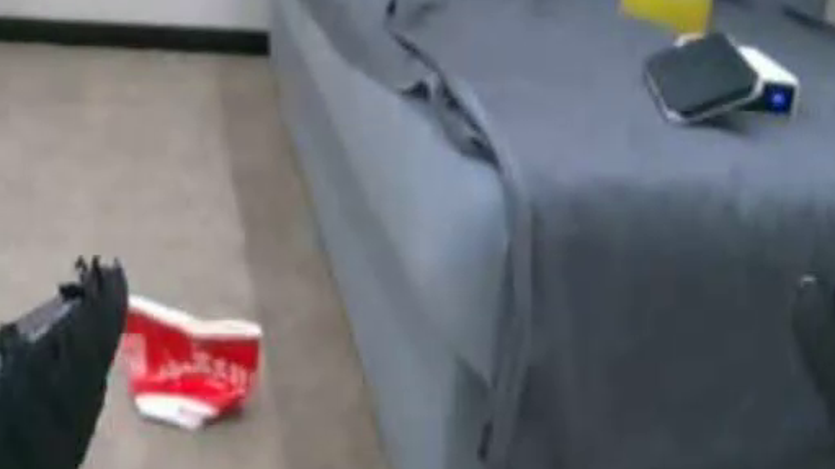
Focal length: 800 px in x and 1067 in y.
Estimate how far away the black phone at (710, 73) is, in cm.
71.1
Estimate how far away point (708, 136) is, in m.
0.65
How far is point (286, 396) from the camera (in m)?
0.90
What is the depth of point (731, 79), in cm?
69.5
